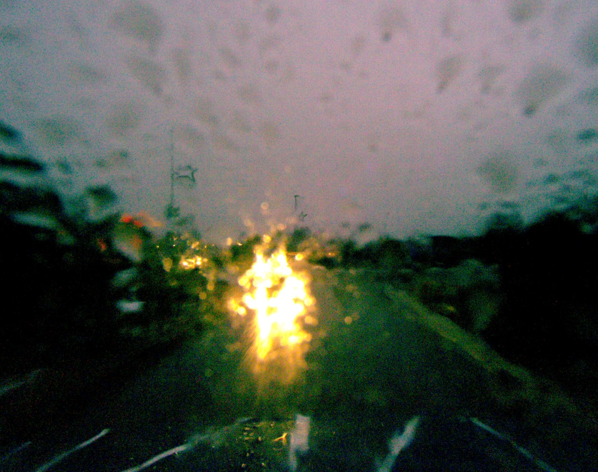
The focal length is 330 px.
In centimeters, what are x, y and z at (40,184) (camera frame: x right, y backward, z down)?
(-1091, -1443, -213)

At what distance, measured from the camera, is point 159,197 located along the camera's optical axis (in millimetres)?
14171

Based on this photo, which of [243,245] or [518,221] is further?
[243,245]

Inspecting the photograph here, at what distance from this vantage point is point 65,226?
1519 centimetres

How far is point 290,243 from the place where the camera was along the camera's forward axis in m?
57.7

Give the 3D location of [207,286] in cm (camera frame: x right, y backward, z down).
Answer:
(-389, -1426, 220)

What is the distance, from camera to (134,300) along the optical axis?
1137 cm

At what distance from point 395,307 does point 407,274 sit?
1120 centimetres

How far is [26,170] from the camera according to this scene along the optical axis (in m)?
14.3

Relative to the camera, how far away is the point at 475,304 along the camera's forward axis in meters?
7.98

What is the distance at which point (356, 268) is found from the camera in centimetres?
2139

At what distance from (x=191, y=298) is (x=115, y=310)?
2043 millimetres

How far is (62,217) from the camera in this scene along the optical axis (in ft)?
51.3

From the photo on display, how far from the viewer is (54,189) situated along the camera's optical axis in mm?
15033

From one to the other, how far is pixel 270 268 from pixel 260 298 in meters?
1.60

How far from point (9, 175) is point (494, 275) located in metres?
18.1

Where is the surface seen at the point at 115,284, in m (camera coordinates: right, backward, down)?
(-6.21, -11.36, 1.67)

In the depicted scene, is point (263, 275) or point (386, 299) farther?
point (263, 275)

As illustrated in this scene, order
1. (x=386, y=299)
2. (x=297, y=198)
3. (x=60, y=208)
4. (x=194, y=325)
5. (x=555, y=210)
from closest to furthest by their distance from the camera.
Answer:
(x=555, y=210) → (x=194, y=325) → (x=386, y=299) → (x=60, y=208) → (x=297, y=198)

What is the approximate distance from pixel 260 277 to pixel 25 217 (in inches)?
405

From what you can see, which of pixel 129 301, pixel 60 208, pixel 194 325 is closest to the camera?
pixel 194 325

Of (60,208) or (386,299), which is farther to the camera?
(60,208)

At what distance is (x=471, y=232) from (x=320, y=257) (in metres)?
21.6
